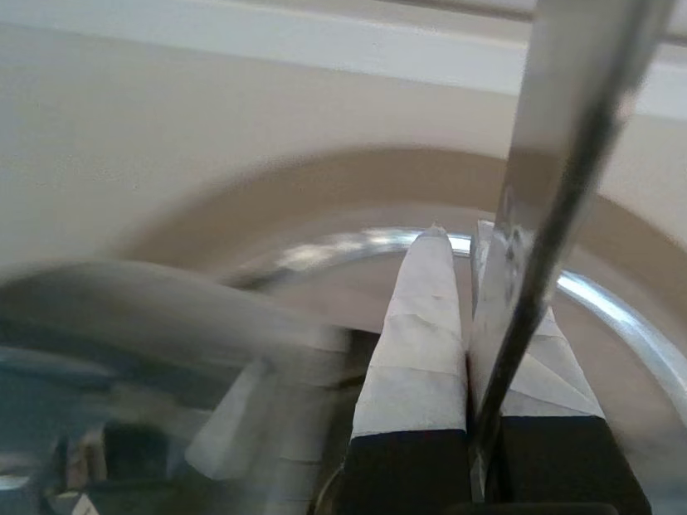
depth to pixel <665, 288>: 0.20 m
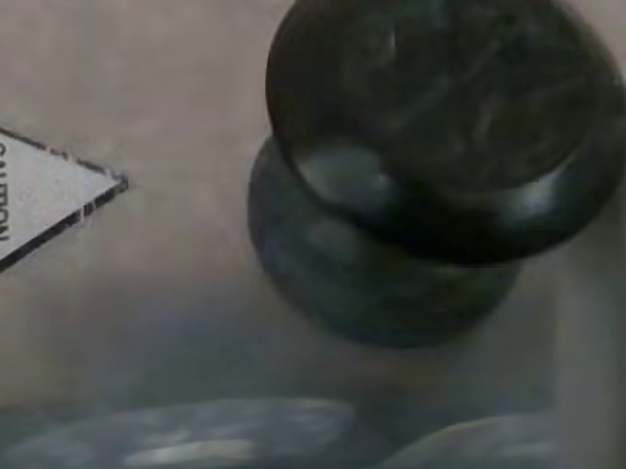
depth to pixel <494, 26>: 0.12 m
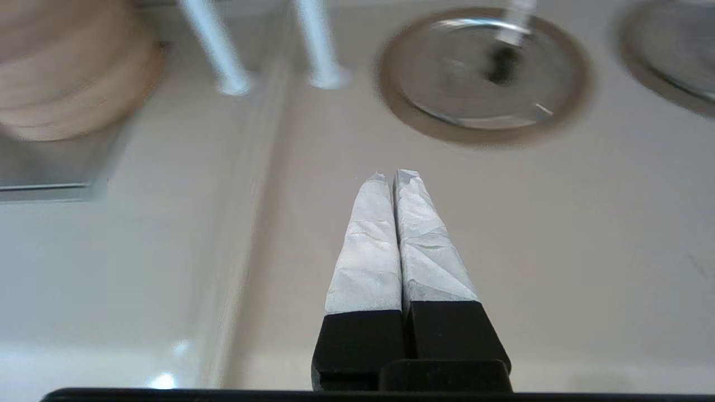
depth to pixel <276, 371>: 0.34 m
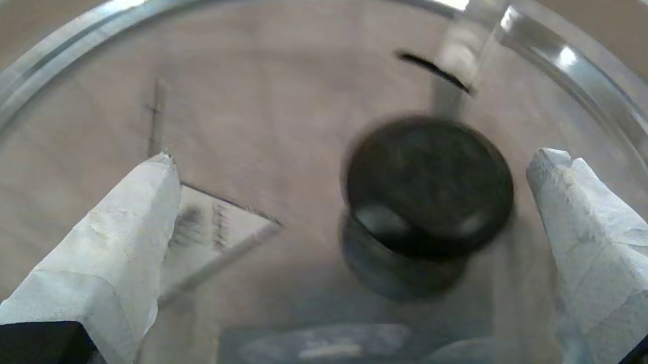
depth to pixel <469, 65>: 0.17 m
